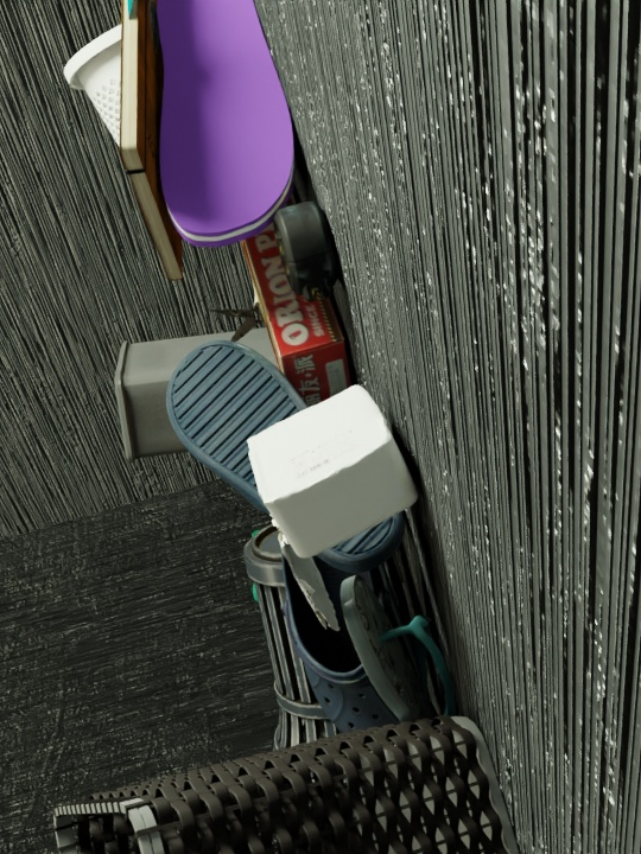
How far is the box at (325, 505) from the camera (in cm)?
75.5
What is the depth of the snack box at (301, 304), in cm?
101.0
